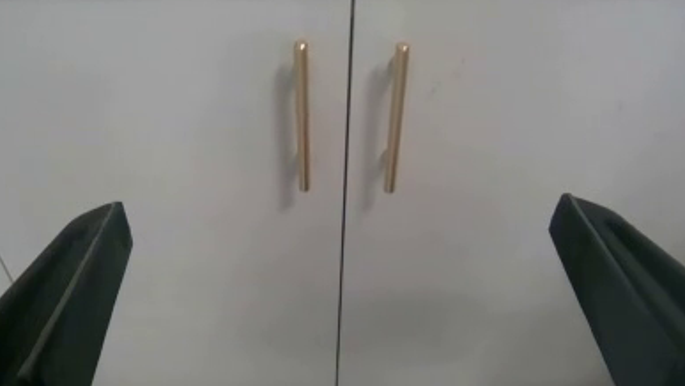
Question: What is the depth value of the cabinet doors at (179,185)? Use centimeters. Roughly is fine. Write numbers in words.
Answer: fifty-five centimetres

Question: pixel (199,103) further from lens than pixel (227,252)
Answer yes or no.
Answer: no

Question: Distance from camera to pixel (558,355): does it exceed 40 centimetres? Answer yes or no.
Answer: yes

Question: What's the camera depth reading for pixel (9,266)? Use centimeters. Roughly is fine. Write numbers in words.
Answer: sixty-three centimetres

